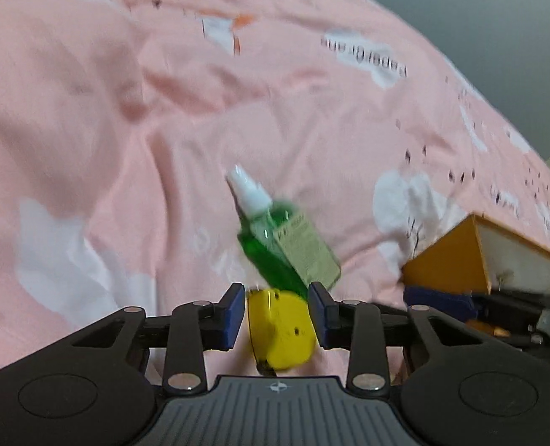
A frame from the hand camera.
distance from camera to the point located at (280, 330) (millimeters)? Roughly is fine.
Looks like 192 mm.

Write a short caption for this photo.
A black gripper reaches toward small green and yellow items on rumpled pink and white fabric.

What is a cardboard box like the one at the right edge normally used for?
Storing or carrying things

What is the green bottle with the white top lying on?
It is lying on the pink and white fabric.

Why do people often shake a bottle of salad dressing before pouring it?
Shaking mixes the oil and other ingredients that separate while it sits.

